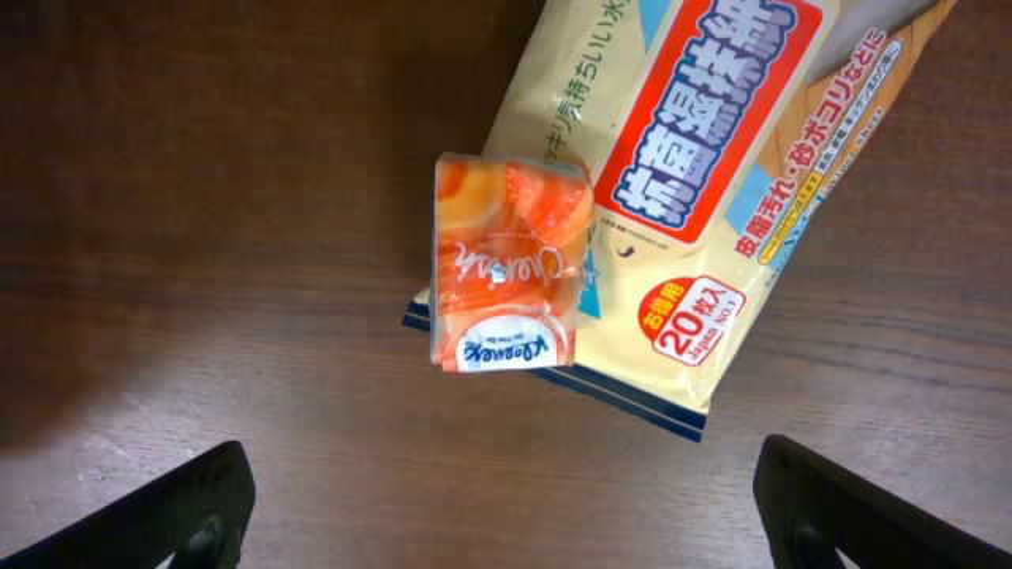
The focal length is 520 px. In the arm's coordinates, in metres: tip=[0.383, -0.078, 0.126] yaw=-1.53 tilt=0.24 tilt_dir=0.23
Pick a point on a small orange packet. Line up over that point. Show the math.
Small orange packet: at (514, 204)
Spot straight below the gripper: (515, 329)
Offset right in the image: about -0.001 m
Offset up in the image: about 0.042 m
Image right, in the arm's axes = (cos(yaw), sin(yaw)) = (cos(-1.53), sin(-1.53)) = (0.041, -0.999)
Image up, in the arm's axes = (-sin(yaw), cos(yaw)) = (0.999, 0.041)
Move = offset right * image right + offset up * image up = -0.001 * (0.041, -0.999) + 0.042 * (0.999, 0.041) = (0.042, 0.003) m
New position = tip + move = (0.383, -0.078) + (0.042, 0.003) = (0.425, -0.075) m
Length of the move = sqrt(0.042^2 + 0.003^2) = 0.042 m
Lined up before the move (within 0.02 m)? 0.042 >= 0.02, so no
